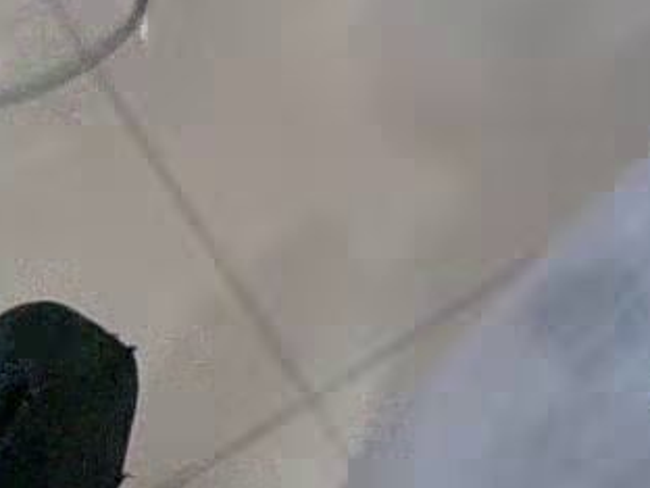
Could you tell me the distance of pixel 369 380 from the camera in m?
0.616

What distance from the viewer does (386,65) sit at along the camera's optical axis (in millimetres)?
789

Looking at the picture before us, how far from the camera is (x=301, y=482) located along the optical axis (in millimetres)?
583

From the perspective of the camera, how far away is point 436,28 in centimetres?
80.1

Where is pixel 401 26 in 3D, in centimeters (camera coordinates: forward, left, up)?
(80.9, -7.3, 20.4)

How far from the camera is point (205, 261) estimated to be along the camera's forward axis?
70.2 cm

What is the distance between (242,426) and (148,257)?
7.04 inches

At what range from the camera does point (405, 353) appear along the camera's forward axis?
62.2 centimetres

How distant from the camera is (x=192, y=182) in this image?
752 mm

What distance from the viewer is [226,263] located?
0.697 meters

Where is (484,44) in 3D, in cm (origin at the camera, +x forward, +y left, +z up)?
(78.4, -14.7, 18.2)

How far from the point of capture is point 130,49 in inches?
33.29

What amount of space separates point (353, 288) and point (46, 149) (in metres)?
0.335

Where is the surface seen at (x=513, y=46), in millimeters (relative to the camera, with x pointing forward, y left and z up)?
(777, -173, 179)
